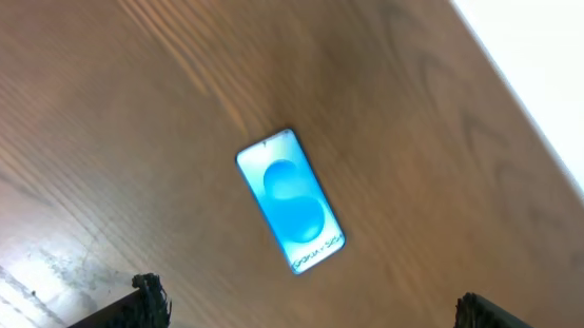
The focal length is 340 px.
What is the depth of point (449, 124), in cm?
48.5
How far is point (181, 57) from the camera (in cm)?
35.9
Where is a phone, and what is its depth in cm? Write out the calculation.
Pixel: (272, 162)
Opposite edges: (262, 141), (321, 259)
Apparent size = √((321 - 262)² + (259 - 141)²) = 132 px
Real size ≈ 15.5 cm
Distance = focal length · real size / apparent size = 340 · 15.5 / 132 = 39.9 cm
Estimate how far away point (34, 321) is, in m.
0.319
